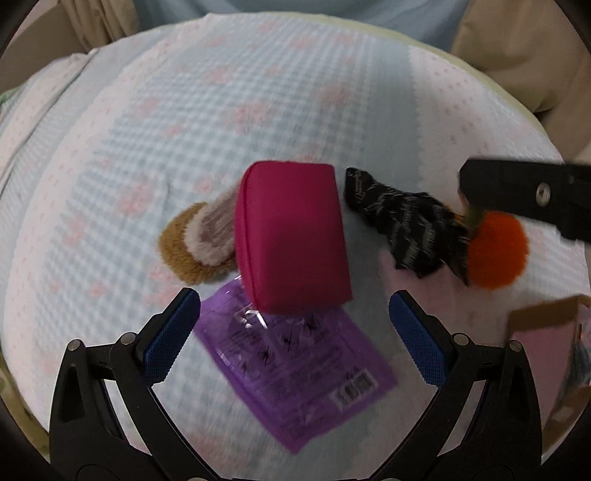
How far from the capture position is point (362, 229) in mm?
178

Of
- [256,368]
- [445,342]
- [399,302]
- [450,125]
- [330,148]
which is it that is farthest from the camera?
[450,125]

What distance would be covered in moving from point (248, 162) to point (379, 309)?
0.17 metres

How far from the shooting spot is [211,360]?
132 mm

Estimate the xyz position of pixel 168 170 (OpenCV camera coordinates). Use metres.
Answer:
(-0.121, -0.060, 0.192)

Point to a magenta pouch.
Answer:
[293, 236]

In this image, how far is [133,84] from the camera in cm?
26.9

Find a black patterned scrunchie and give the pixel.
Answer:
(402, 225)

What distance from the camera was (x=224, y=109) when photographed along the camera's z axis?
227 mm

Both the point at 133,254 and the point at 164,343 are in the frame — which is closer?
the point at 164,343

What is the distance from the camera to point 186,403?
0.380ft

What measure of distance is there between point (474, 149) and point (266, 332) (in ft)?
1.14

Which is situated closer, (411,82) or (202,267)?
(202,267)

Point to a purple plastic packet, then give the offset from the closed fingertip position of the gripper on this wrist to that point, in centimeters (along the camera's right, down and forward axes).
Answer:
(299, 370), offset (0.5, 5.9, 0.3)

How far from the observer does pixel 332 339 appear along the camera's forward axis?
14.3 centimetres

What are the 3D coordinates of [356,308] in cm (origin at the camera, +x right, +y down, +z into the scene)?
(4.6, 5.5, 15.3)

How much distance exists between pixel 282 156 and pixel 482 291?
9.33 inches

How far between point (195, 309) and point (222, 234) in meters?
0.08

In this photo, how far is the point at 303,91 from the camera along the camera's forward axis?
0.800 ft

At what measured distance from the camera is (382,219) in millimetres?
169
